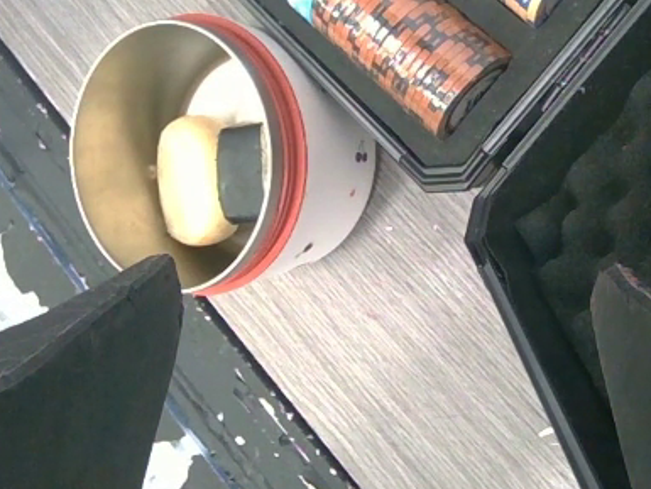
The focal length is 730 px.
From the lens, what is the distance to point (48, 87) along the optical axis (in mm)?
453

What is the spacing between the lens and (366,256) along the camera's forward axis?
0.35 metres

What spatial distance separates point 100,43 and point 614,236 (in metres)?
0.32

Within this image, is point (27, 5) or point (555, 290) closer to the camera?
point (555, 290)

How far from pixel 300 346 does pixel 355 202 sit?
0.295 ft

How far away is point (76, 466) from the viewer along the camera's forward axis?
108 mm

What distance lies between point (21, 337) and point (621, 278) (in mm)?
98

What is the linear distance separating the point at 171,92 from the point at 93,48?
121mm

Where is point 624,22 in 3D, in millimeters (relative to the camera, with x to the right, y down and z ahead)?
(94, -69, 216)

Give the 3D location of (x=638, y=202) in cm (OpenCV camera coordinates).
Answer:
(9.6, -1.3, 21.5)

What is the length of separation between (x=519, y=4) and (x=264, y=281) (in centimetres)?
20.4

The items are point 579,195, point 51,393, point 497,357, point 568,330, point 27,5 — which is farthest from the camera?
point 27,5

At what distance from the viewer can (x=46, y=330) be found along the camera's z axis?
10.8cm

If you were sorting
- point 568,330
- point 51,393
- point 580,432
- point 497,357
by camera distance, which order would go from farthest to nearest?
1. point 497,357
2. point 568,330
3. point 580,432
4. point 51,393

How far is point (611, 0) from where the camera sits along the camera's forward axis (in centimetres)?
21.9

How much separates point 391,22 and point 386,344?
0.514 ft

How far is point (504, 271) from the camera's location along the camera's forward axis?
23.0cm

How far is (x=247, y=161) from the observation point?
30.2cm

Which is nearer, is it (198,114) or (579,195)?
(579,195)

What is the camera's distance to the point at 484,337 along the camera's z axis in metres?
0.32

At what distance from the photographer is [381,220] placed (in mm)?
339

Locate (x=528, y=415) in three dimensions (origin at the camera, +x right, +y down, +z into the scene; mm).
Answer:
(88, 73, 312)

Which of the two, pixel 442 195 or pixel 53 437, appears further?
pixel 442 195
